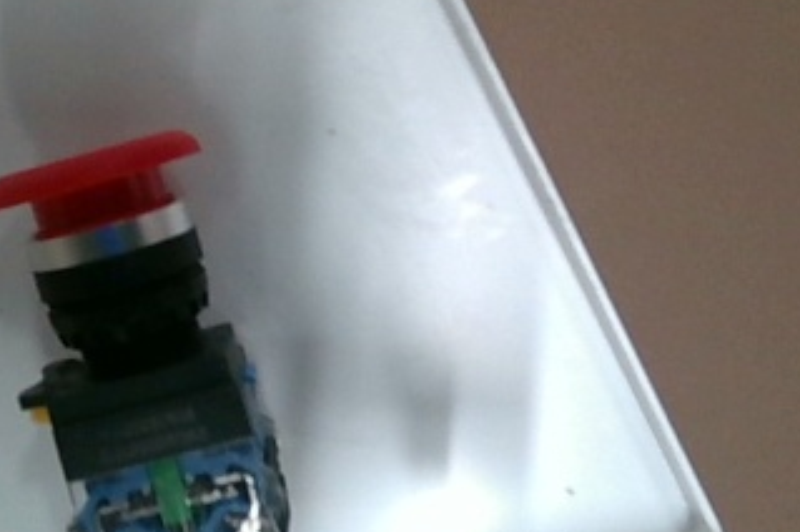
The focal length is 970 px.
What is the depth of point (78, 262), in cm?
16.7
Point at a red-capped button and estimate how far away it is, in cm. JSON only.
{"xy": [109, 184], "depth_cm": 17.5}
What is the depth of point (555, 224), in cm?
20.2
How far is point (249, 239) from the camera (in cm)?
20.1
